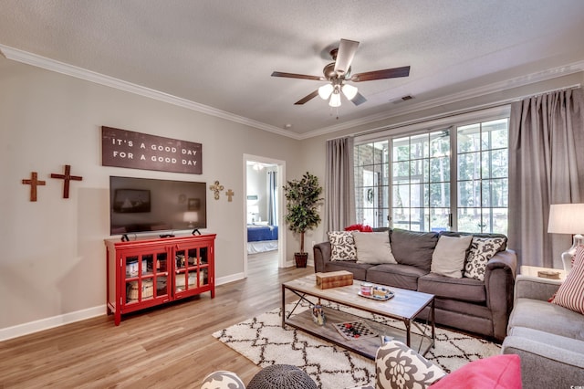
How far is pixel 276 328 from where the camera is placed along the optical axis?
2684 millimetres

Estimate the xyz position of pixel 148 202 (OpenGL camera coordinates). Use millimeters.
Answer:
(-1761, -95, -3268)

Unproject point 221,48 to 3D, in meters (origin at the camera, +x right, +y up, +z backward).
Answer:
(-0.69, 1.43, -2.61)

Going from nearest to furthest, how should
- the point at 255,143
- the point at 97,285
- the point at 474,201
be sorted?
the point at 97,285
the point at 474,201
the point at 255,143

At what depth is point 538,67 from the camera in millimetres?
2992

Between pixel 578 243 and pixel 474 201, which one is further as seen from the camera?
pixel 474 201

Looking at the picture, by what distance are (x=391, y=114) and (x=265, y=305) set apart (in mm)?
3557

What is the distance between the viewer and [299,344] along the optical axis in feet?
7.77

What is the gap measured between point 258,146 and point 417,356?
443 centimetres

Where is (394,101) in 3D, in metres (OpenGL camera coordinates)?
(1.56, 1.40, -4.04)

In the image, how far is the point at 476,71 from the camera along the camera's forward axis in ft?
10.2

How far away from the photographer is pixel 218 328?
2.73 metres

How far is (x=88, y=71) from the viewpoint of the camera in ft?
9.87

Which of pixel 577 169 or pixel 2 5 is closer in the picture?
pixel 2 5

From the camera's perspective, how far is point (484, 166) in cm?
361

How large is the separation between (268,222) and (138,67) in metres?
7.46

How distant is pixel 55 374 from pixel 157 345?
2.28 feet

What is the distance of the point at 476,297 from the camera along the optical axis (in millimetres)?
2484

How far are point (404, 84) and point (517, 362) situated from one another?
3480 millimetres

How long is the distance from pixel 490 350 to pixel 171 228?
11.8 ft

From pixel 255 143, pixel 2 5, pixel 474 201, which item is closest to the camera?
pixel 2 5

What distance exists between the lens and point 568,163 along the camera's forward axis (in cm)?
290

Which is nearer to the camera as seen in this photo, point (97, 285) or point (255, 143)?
point (97, 285)
